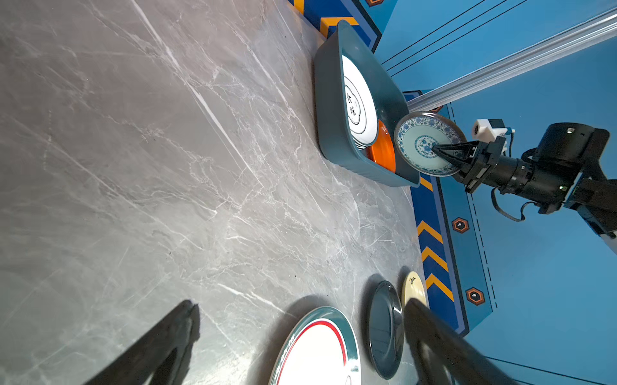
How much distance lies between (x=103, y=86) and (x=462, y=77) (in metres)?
0.89

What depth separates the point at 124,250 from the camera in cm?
16.8

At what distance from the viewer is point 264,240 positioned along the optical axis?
263 millimetres

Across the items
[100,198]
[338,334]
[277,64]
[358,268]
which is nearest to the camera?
[100,198]

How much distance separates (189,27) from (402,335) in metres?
0.60

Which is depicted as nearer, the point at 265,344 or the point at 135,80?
the point at 135,80

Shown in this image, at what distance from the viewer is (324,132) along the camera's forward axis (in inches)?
14.10

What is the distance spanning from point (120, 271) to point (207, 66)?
21.2cm

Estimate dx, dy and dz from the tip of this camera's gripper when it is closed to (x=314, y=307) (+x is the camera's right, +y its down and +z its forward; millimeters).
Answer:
(20, 107, 212)

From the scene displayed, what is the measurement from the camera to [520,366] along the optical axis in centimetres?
57.1

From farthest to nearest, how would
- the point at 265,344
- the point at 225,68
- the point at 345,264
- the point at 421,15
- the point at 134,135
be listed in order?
the point at 421,15 → the point at 345,264 → the point at 225,68 → the point at 265,344 → the point at 134,135

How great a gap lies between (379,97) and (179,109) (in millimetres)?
501

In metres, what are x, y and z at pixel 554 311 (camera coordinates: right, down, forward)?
(0.637, 0.287, 0.542)

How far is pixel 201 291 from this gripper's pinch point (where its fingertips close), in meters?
0.15

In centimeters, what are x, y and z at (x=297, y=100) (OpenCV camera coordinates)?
(-0.6, -13.7, 35.9)

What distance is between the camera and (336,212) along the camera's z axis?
38.6cm

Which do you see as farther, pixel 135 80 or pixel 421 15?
pixel 421 15

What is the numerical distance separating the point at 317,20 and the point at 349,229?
1.406 feet

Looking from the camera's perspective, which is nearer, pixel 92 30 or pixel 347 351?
pixel 92 30

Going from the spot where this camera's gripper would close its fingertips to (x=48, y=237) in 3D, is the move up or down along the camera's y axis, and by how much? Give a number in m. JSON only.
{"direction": "up", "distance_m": 0.021}

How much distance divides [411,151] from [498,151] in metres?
0.14

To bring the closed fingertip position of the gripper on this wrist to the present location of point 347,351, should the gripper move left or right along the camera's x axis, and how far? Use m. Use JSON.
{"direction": "right", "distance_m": 0.071}

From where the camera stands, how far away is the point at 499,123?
0.45 metres

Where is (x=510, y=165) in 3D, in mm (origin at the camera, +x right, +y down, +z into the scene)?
(375, -39, 385)

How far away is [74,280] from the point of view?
0.15 metres

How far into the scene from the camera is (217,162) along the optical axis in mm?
236

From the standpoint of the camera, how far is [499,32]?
21.25 inches
